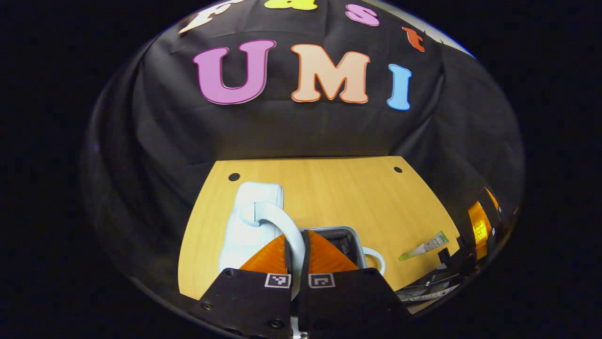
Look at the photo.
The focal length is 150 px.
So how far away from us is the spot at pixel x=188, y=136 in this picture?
52.3 cm

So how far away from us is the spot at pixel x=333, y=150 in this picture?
71.8 cm

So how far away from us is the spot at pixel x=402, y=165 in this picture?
75.5 cm

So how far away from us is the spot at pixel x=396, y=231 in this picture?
42.5 cm

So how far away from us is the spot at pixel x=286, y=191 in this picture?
56.2 cm

